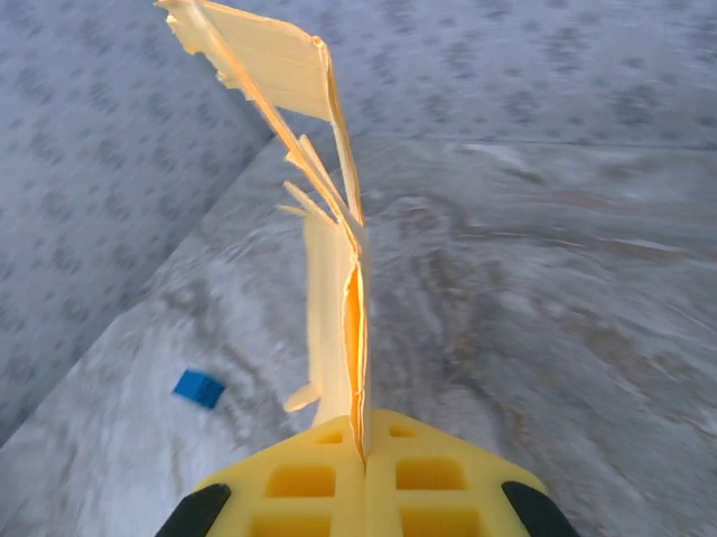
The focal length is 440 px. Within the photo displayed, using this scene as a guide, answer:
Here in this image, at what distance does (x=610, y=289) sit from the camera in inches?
14.19

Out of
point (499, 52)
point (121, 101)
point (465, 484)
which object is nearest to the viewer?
point (465, 484)

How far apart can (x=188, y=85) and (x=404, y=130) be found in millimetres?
411

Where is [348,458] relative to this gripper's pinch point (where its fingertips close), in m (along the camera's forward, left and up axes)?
(-0.022, 0.003, 0.004)

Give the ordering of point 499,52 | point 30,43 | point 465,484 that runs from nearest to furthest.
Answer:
point 465,484 → point 499,52 → point 30,43

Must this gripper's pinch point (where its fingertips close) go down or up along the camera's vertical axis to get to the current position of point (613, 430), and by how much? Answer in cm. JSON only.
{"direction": "down", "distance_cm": 7.6}

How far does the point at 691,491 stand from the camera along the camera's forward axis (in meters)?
0.263

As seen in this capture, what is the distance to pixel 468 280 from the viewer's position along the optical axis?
17.01 inches

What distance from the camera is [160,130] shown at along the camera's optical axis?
2.478 feet

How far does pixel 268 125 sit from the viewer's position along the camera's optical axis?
2.868ft

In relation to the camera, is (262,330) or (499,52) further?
(262,330)

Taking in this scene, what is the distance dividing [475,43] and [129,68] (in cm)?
55.5

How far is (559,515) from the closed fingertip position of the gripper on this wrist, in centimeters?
4.5

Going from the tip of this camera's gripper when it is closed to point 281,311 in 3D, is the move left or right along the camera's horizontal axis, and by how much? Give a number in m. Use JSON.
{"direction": "left", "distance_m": 0.096}

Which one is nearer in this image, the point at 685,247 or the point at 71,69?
the point at 685,247

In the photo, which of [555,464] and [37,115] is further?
[37,115]

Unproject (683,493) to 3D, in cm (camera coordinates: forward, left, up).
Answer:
(26.4, -19.7, -13.7)

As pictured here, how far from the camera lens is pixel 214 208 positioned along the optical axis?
77.5cm

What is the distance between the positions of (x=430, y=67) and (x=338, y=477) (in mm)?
540

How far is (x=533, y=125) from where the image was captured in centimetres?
50.5

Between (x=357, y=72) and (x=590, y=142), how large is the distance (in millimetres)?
315

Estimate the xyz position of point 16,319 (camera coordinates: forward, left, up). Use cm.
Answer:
(66.7, 52.9, -7.8)

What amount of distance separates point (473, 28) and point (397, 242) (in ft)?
0.783

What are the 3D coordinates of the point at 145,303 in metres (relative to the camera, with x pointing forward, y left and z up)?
(0.694, 0.343, -0.055)

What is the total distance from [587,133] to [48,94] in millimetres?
729

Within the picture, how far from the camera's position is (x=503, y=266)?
1.385ft

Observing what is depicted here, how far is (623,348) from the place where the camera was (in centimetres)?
32.8
